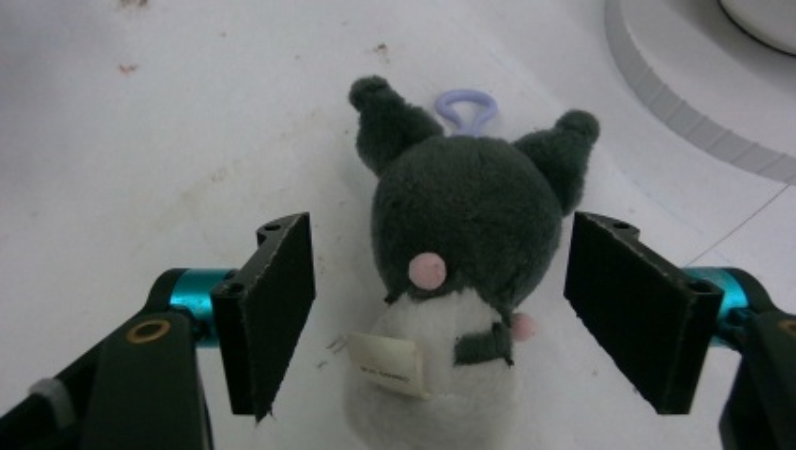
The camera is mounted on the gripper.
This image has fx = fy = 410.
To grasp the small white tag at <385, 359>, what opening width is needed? 1.5 centimetres
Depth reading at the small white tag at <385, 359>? 7.8 centimetres
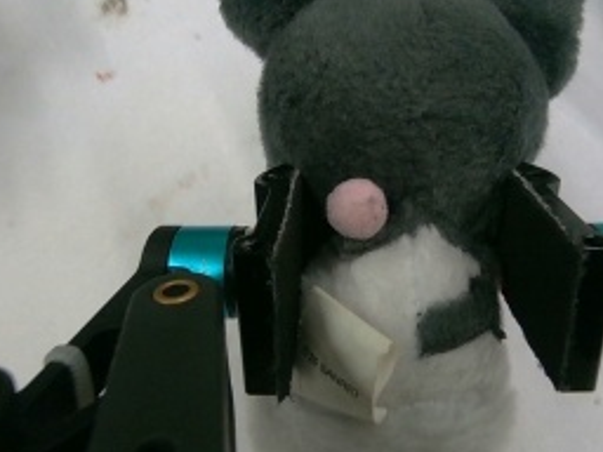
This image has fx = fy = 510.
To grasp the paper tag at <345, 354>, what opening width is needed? 1.7 centimetres
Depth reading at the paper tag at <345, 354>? 8.3 centimetres
